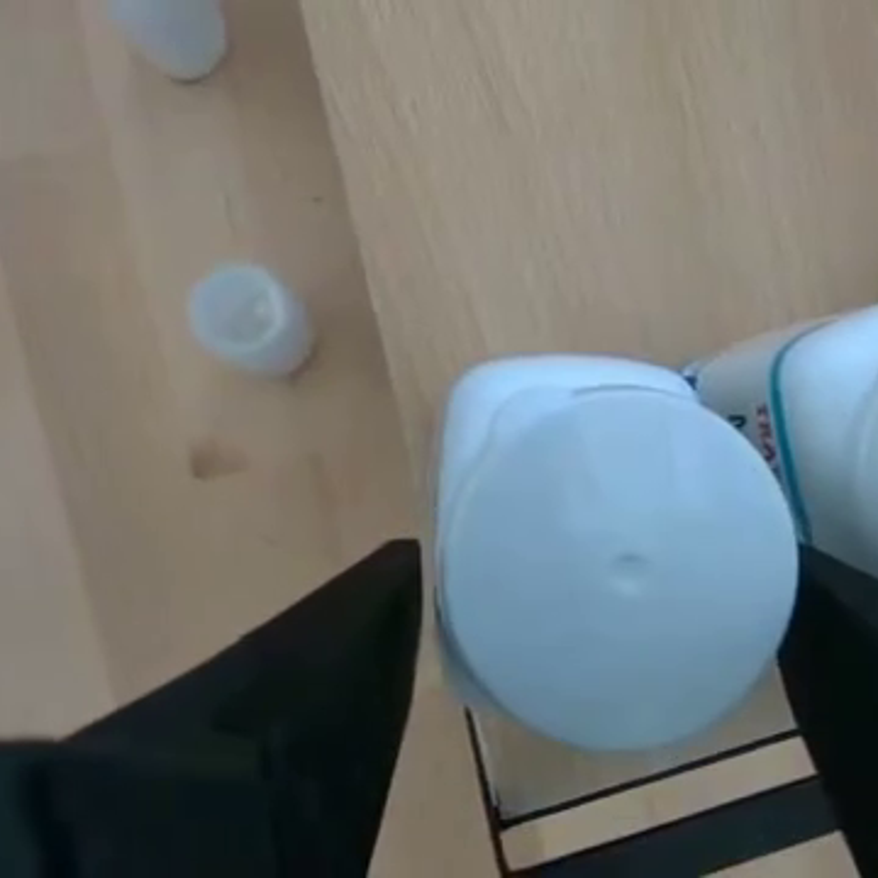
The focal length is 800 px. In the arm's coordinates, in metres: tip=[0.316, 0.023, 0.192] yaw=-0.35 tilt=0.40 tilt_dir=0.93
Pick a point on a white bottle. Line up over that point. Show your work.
White bottle: pixel (613, 581)
Spot straight below the gripper: (597, 574)
Offset right in the picture ≈ -0.003 m
Offset up in the picture ≈ 0.003 m
Picture right, in the arm's axes = (cos(yaw), sin(yaw)) = (cos(-0.35), sin(-0.35)) = (0.939, -0.343)
Picture up, in the arm's axes = (-sin(yaw), cos(yaw)) = (0.343, 0.939)
Move = offset right * picture right + offset up * picture up = -0.003 * (0.939, -0.343) + 0.003 * (0.343, 0.939) = (-0.002, 0.004) m
New position = tip + move = (0.316, 0.023) + (-0.002, 0.004) = (0.314, 0.027) m
Length of the move = sqrt((-0.002)^2 + 0.004^2) = 0.004 m
Lined up before moving (within 0.02 m)? 0.004 < 0.02, so yes
